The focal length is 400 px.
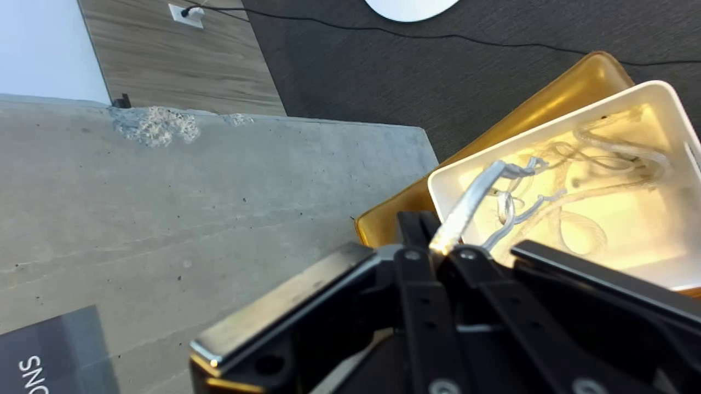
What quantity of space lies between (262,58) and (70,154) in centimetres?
182.8

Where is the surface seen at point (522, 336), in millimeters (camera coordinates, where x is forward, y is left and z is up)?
(89, -38, -31)

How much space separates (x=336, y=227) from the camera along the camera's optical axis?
0.970m

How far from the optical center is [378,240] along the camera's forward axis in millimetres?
753

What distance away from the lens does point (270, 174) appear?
2.811ft

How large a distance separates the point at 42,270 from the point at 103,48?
1279mm

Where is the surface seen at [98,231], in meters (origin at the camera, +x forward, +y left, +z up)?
(0.537, 0.336, -0.046)

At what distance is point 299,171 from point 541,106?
0.541 m

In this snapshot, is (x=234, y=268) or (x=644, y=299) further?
(x=234, y=268)

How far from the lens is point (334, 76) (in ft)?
6.655

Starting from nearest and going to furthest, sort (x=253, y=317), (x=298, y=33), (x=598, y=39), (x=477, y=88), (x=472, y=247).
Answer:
1. (x=253, y=317)
2. (x=472, y=247)
3. (x=598, y=39)
4. (x=477, y=88)
5. (x=298, y=33)

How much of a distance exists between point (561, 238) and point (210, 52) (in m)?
1.732

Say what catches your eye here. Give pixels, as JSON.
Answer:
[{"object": "white rope", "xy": [472, 202]}]

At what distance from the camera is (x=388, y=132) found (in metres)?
1.442

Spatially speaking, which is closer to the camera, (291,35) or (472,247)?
(472,247)

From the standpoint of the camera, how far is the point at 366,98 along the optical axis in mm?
1950

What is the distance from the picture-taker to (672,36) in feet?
4.242

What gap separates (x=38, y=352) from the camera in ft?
1.447
